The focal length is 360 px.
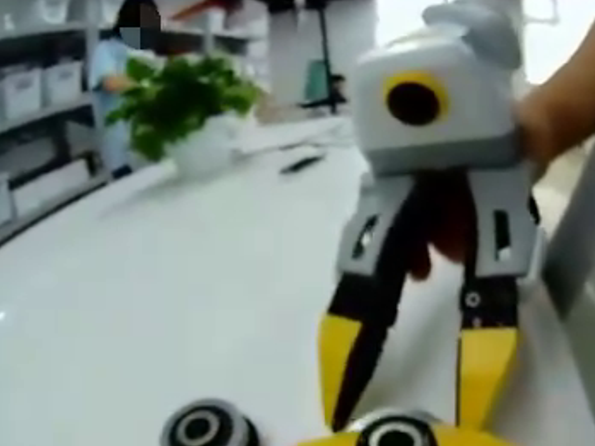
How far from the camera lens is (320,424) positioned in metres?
0.146

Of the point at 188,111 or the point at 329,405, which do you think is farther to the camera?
the point at 188,111

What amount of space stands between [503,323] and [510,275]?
0.070 ft

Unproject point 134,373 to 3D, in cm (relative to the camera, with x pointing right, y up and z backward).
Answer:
(-11.2, -9.1, -20.6)

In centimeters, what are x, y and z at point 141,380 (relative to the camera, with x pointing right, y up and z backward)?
(-10.4, -9.2, -19.9)

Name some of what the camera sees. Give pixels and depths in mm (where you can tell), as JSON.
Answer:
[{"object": "potted plant", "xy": [183, 101], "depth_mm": 725}, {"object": "metal wheel", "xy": [397, 440], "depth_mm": 114}, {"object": "white worktop", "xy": [40, 359]}]

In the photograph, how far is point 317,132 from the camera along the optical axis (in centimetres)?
118.6

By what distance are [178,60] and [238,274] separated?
63.6 cm

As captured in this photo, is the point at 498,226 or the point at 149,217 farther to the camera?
the point at 149,217

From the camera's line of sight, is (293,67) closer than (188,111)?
No

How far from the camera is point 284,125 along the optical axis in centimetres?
160.2

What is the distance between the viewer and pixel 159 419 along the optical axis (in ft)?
0.542

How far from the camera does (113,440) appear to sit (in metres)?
0.154

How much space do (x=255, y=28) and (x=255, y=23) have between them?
0.274 ft

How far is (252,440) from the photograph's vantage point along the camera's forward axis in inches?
5.26

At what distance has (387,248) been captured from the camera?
165mm

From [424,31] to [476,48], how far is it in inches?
1.07

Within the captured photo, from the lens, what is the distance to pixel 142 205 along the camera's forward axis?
2.288ft
